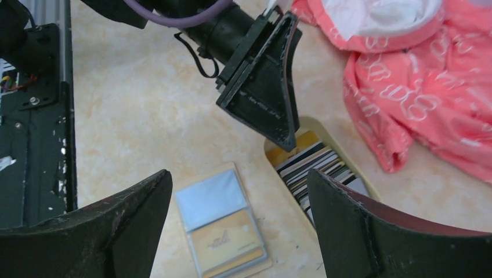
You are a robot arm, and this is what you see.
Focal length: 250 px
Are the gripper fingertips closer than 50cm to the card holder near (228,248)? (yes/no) Yes.
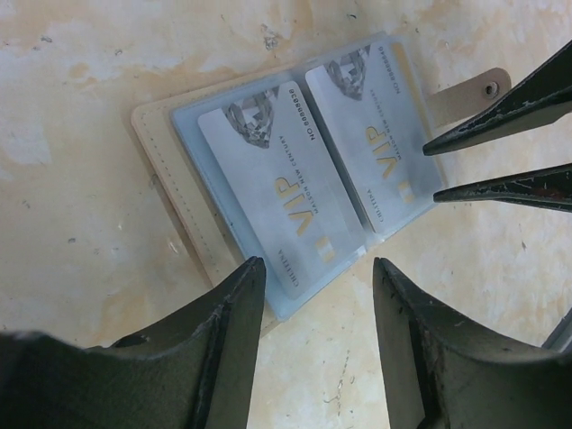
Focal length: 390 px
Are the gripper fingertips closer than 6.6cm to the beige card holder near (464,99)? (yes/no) No.
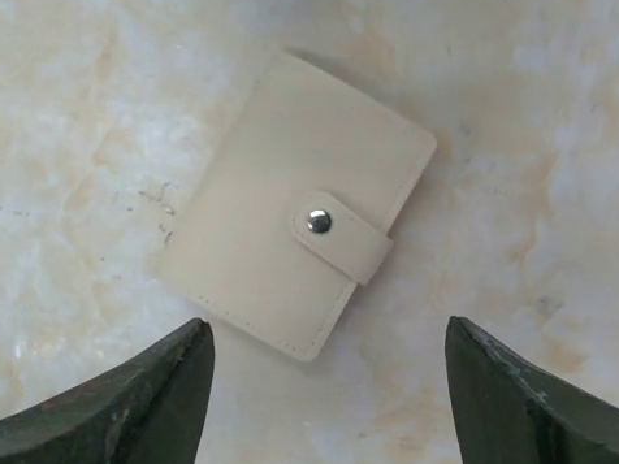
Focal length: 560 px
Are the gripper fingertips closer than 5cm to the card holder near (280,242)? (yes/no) No.
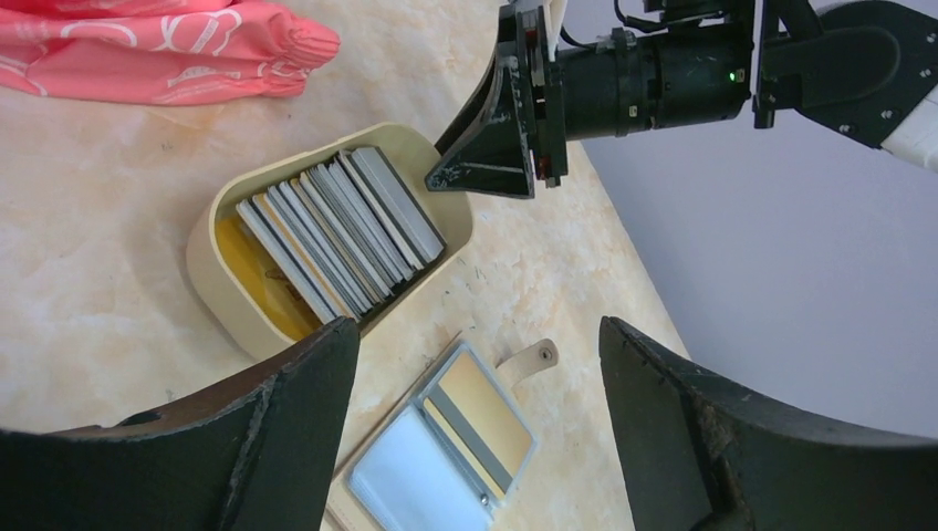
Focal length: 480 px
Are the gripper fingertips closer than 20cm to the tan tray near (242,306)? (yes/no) Yes.
